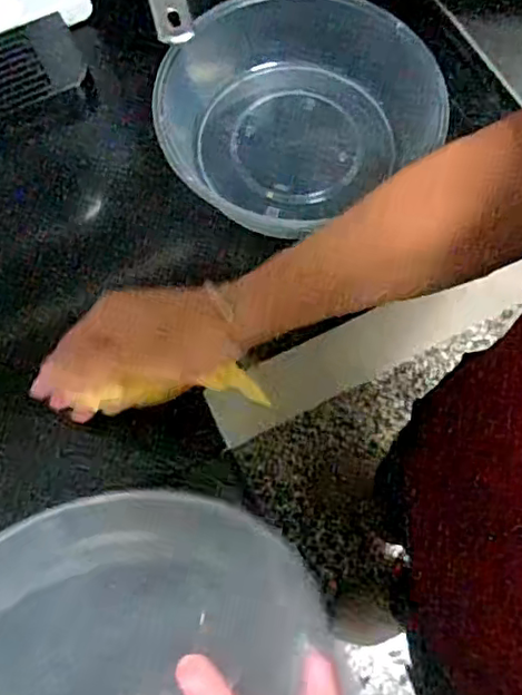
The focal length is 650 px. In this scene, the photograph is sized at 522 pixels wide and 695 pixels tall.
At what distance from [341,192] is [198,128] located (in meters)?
0.14

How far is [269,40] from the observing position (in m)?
0.56

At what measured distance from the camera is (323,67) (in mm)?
571

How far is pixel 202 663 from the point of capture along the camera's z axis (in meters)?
0.30

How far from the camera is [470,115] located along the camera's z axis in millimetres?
593

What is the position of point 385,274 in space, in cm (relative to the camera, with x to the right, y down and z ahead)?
(7.4, -4.6, 38.4)

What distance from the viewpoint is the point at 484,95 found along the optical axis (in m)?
0.58

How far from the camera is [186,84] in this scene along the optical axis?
0.56 m

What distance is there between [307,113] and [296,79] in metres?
0.04

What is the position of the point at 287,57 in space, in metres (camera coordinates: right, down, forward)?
(0.025, -0.271, 0.570)

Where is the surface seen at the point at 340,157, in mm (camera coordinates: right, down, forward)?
(71, -172, 561)

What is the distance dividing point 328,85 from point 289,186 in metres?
0.12

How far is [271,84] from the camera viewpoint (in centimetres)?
57.8

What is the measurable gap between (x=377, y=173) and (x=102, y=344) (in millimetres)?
296

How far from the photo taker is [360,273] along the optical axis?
387 mm

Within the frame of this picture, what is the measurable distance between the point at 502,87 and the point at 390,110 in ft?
0.36

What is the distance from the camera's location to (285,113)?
1.875ft

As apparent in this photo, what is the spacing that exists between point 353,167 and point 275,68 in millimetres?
124
